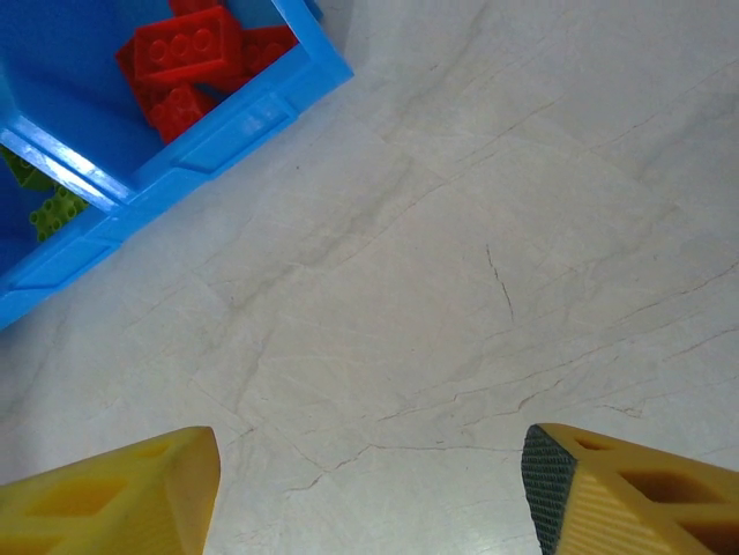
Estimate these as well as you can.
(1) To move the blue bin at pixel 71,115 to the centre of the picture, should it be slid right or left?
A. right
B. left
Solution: A. right
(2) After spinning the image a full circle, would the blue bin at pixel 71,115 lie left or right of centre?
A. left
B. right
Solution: A. left
